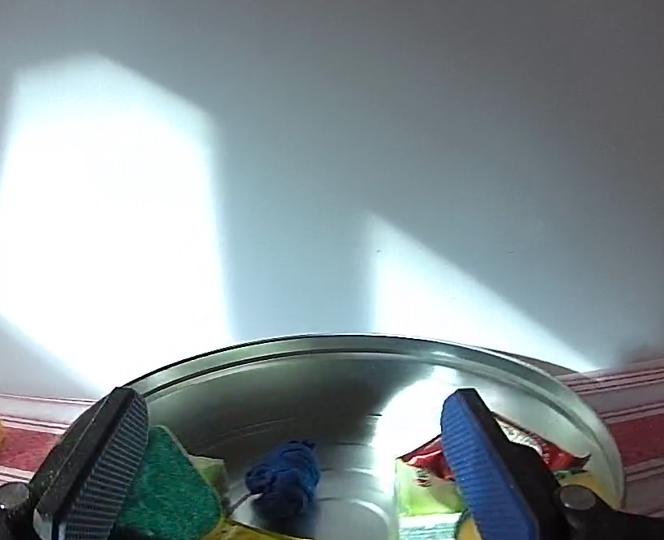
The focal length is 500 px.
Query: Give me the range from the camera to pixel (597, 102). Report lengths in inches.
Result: 14.1 inches
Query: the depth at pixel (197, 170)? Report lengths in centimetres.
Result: 36.3 centimetres
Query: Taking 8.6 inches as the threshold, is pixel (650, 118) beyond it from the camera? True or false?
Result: true
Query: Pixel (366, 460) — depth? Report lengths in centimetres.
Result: 31.0 centimetres
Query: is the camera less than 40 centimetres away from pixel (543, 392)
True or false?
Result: true
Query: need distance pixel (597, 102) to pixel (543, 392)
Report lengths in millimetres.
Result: 250 millimetres
